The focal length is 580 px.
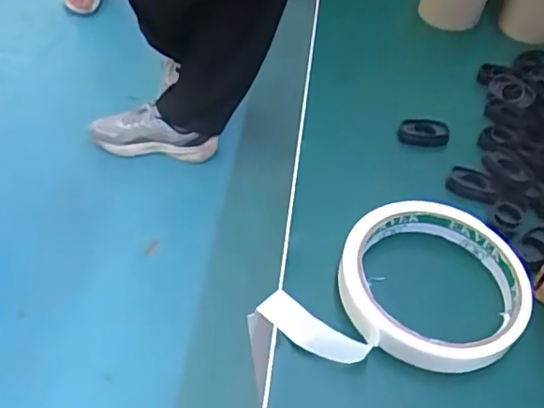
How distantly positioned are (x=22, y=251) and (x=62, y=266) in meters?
0.086

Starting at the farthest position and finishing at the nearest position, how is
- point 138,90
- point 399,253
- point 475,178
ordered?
point 138,90 → point 475,178 → point 399,253

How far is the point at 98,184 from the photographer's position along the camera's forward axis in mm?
1266

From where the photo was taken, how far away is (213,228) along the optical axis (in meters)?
1.189

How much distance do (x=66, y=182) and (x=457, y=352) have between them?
115.3 centimetres

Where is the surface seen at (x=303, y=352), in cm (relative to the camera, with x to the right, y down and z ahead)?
(1.5, 6.8, 26.6)

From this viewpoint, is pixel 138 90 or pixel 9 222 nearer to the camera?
pixel 9 222

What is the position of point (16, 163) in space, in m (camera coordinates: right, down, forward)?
(-0.567, -0.090, 1.290)

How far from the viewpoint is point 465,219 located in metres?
0.317

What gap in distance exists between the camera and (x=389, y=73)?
1.544 feet

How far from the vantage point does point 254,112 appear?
123.5 centimetres

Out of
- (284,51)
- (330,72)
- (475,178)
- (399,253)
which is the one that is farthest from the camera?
(284,51)

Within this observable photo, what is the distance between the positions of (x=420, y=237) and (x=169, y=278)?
0.875 meters

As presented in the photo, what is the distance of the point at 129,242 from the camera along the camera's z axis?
1.187 m

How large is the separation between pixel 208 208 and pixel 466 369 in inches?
38.26

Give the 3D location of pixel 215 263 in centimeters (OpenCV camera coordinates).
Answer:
(-11.1, 11.8, 115.1)

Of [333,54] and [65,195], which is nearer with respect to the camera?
[333,54]

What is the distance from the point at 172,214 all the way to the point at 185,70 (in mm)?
317

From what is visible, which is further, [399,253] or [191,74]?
[191,74]

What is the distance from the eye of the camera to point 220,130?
124.5 centimetres

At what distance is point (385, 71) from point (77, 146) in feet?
3.280

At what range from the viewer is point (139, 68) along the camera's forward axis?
131.8 centimetres

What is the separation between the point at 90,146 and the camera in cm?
130.1
